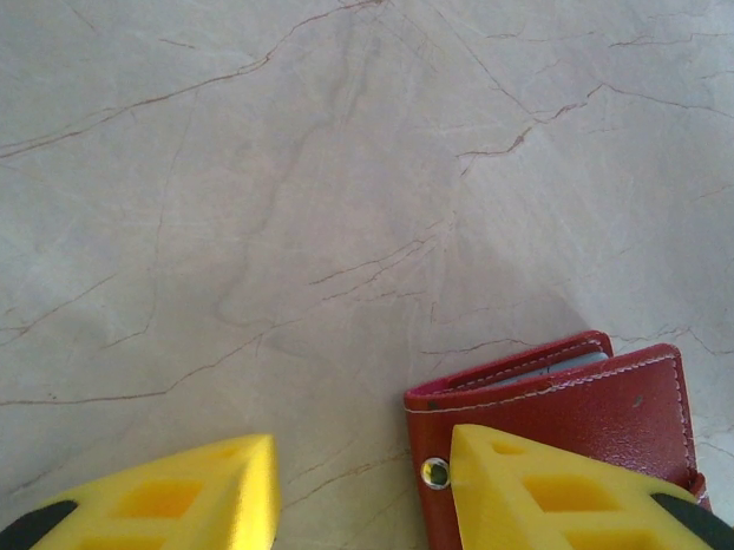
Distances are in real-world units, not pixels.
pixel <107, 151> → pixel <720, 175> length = 19.9 cm
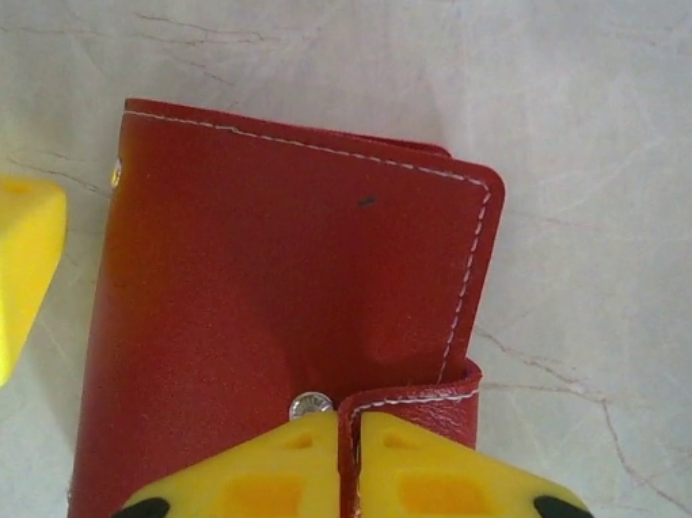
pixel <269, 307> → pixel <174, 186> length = 3.0 cm
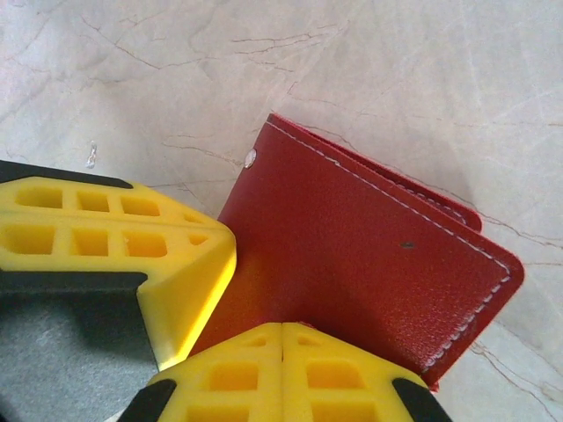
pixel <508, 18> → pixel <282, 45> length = 6.6 cm
